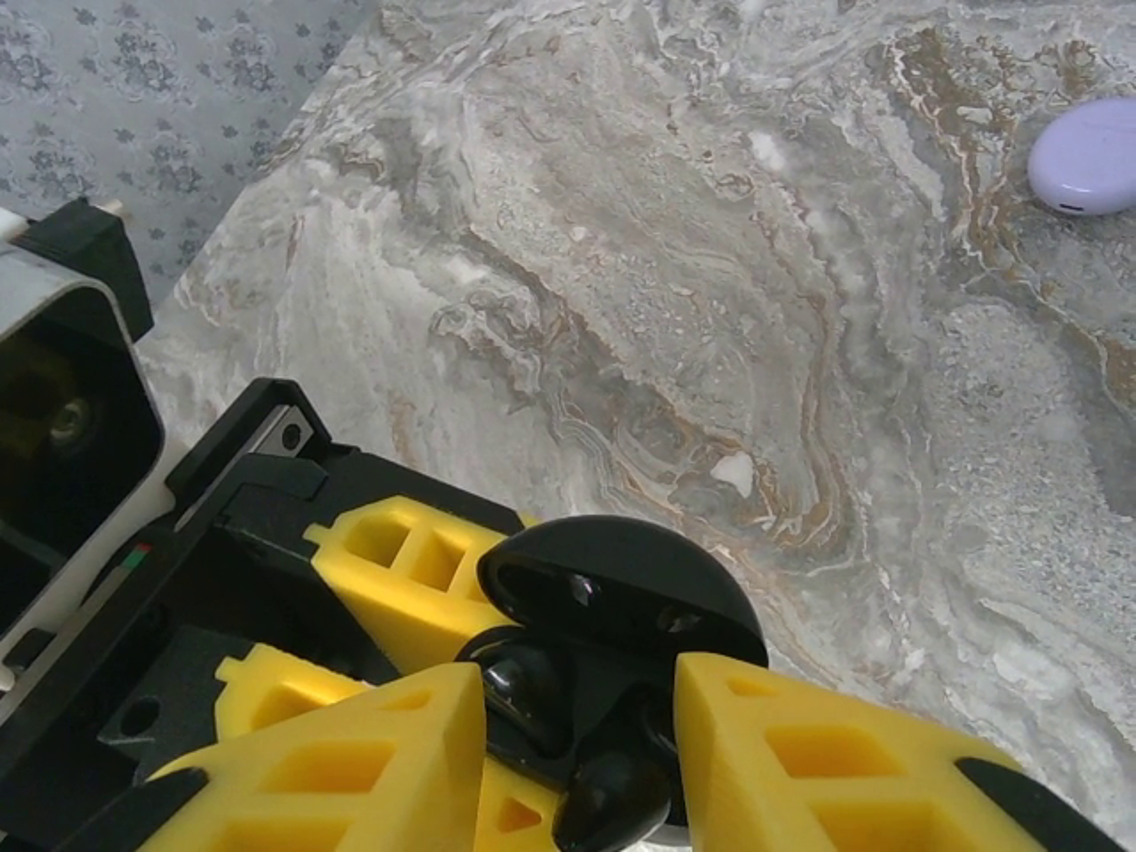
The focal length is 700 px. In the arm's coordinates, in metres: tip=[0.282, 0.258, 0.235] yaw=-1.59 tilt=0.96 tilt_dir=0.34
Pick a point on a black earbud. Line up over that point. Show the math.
Black earbud: pixel (607, 796)
Where the gripper would land: (619, 695)
Error right in the picture ~ 0.000 m
Error up in the picture ~ -0.013 m
Picture right, in the arm's axes = (cos(yaw), sin(yaw)) = (cos(-1.59), sin(-1.59)) = (-0.019, -1.000)
Picture up, in the arm's axes = (-sin(yaw), cos(yaw)) = (1.000, -0.019)
Move = error right * picture right + error up * picture up = 0.000 * (-0.019, -1.000) + (-0.013) * (1.000, -0.019) = (-0.013, 0.000) m
Goal = tip + move = (0.282, 0.258) + (-0.013, 0.000) = (0.269, 0.258) m
Length of the move = sqrt((-0.013)**2 + 0.000**2) = 0.013 m
Lined up to begin with (within 0.02 m)? 0.013 < 0.02, so yes
